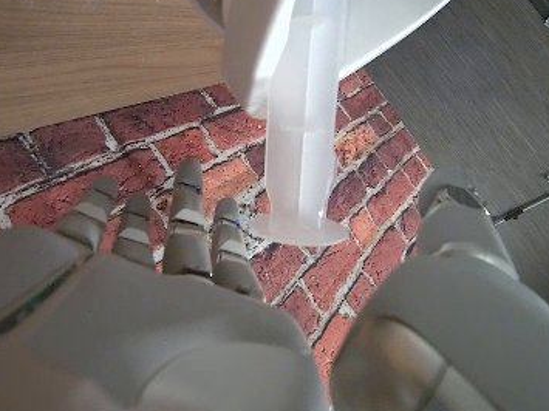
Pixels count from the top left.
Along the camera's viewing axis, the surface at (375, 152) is 844 mm out.
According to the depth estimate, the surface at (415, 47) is 1740 mm from the camera.
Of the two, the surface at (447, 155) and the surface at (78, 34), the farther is the surface at (447, 155).
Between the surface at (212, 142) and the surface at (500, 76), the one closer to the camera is the surface at (212, 142).
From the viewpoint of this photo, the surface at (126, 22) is 339 mm away.
